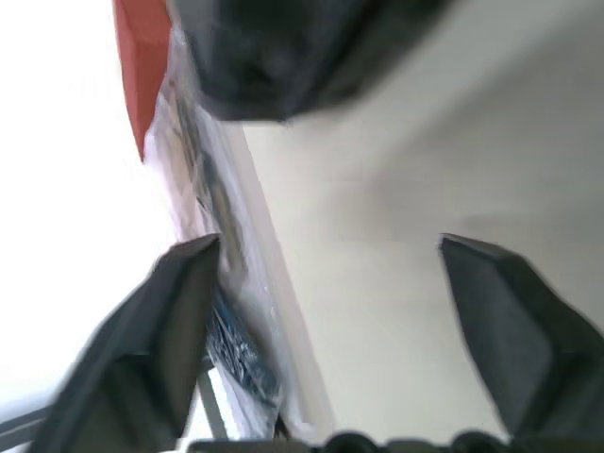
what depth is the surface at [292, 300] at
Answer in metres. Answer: 0.279
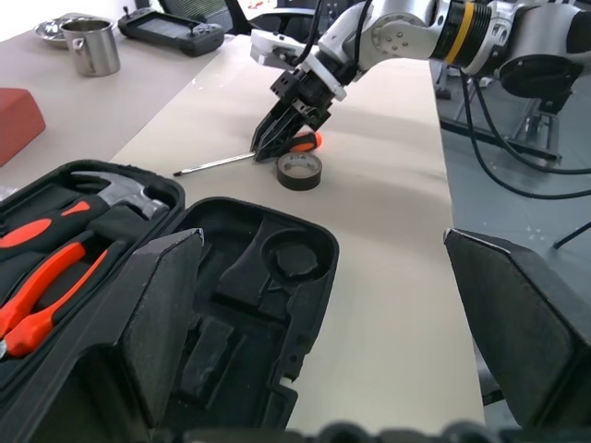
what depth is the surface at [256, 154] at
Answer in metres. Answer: 0.427
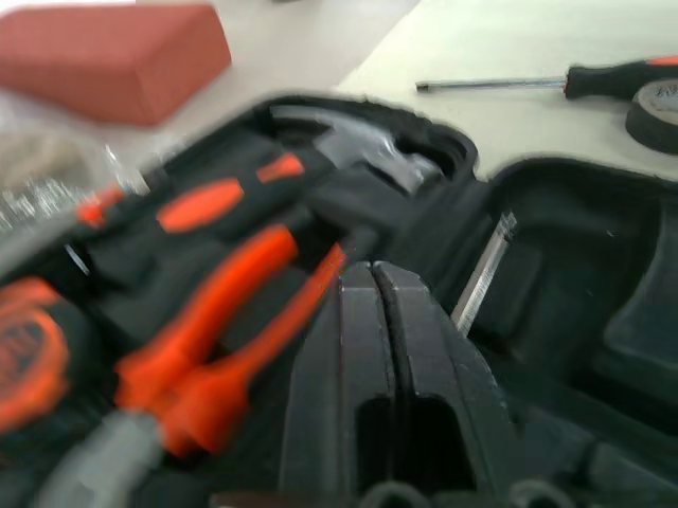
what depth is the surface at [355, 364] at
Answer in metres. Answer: 0.061
